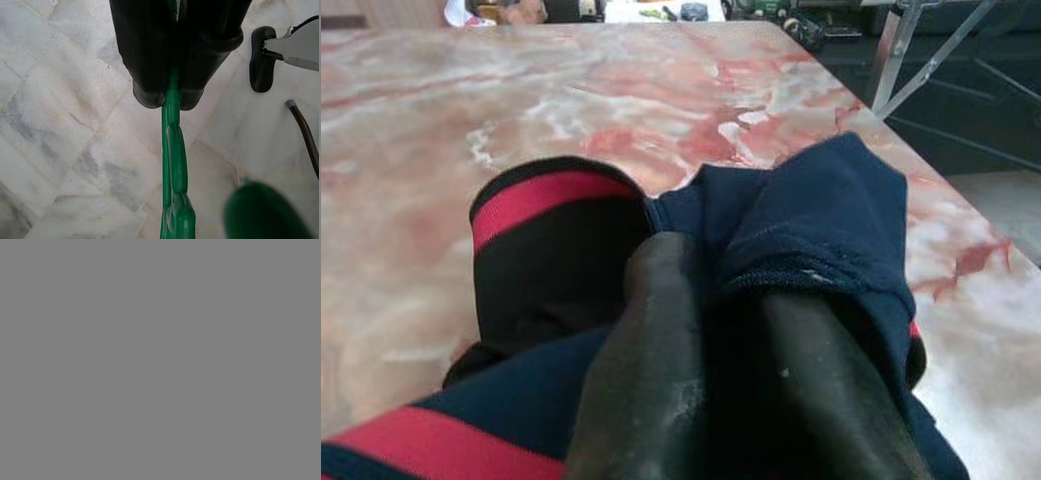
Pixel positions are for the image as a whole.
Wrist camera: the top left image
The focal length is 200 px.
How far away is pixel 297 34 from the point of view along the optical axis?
39.7 cm

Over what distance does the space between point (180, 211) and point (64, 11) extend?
27.95 inches

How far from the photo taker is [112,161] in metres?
0.650

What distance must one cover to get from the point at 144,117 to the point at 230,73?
0.300 meters

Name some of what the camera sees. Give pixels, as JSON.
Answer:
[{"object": "green hanger", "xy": [172, 165]}]

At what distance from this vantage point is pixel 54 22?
1.954 ft

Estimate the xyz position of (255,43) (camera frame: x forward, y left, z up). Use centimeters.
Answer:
(57.7, -27.8, 23.4)

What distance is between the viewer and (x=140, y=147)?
0.643 meters

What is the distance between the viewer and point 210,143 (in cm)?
64.0

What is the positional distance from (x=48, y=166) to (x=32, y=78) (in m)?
0.286

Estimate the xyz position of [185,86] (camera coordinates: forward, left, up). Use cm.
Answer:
(7.7, -1.0, 1.4)

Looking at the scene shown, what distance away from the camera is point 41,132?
0.639 metres

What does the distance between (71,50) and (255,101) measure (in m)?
0.594

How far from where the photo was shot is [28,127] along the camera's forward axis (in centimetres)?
63.7

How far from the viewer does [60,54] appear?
0.608m
